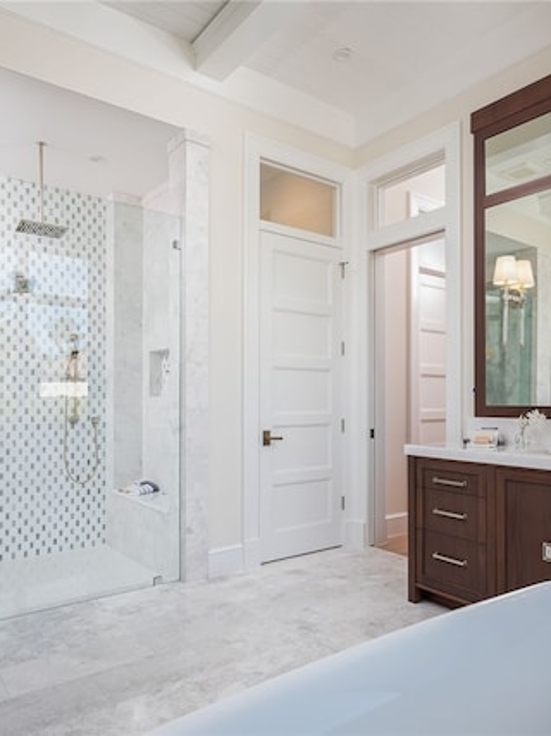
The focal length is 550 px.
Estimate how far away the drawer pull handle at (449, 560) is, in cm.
290.6
